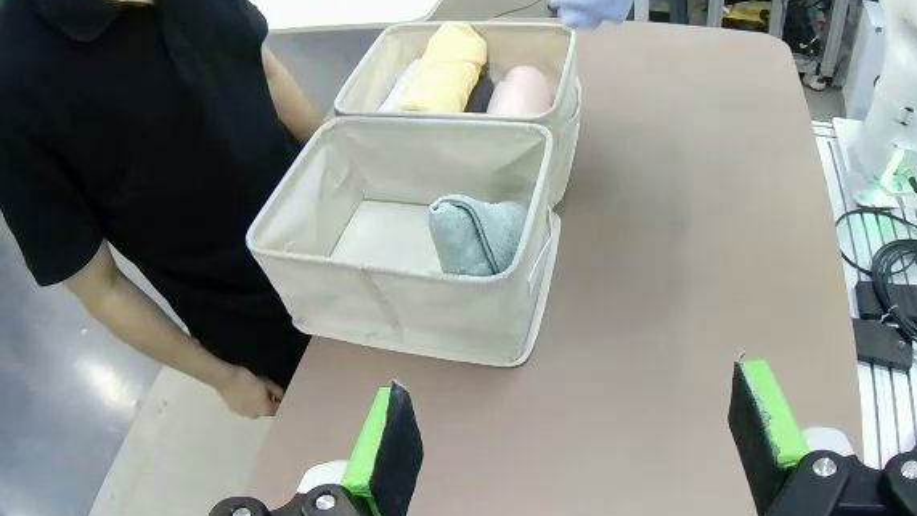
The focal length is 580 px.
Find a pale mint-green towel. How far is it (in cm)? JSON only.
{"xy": [476, 235], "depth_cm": 49.1}
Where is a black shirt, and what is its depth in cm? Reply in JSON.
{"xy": [145, 139], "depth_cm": 54.7}
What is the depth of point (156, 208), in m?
0.602
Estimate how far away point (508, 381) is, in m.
0.566
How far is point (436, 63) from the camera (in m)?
0.734
